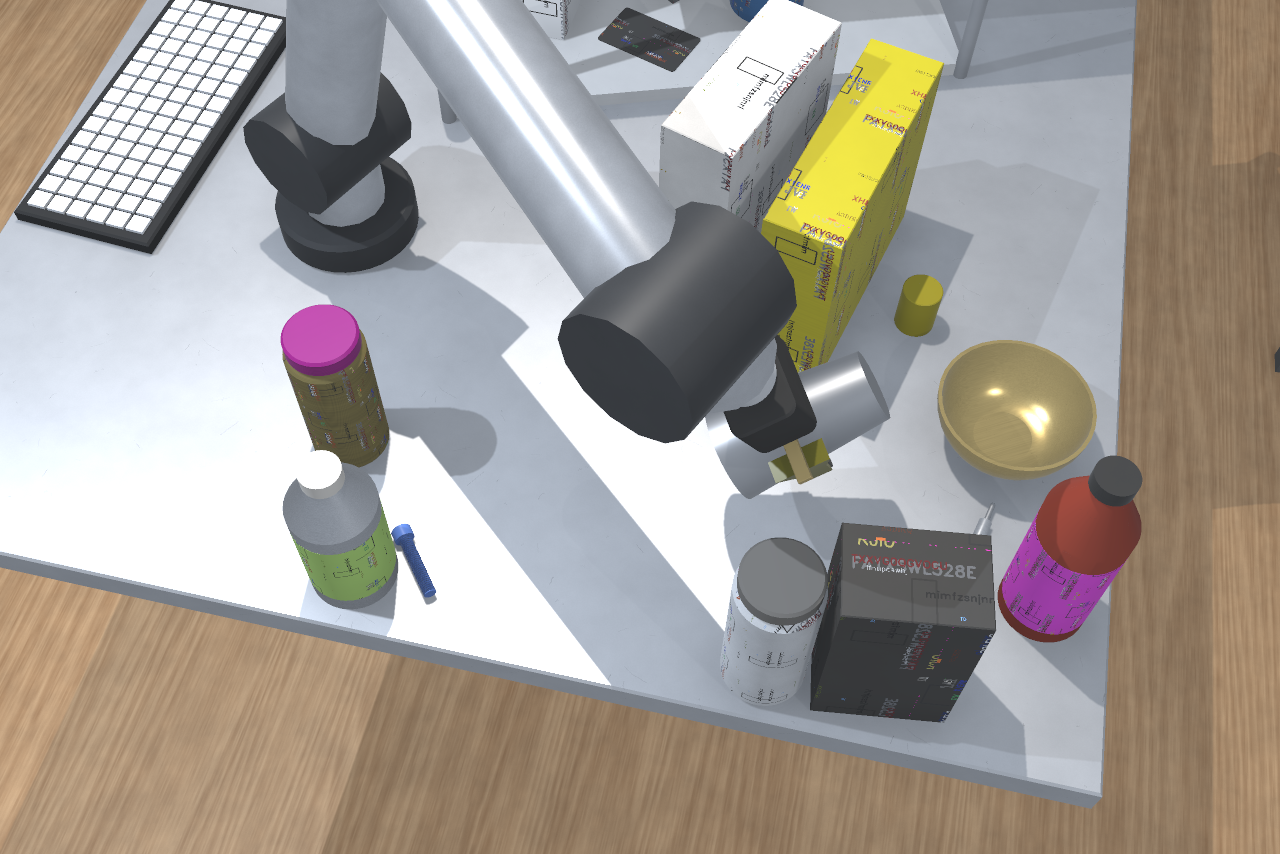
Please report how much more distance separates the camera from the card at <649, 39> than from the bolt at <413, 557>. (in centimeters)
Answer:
30.1 cm
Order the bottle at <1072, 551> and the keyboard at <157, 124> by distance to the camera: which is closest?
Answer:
the bottle
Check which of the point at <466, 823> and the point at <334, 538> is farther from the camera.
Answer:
the point at <466, 823>
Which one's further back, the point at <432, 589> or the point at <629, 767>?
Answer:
the point at <629, 767>
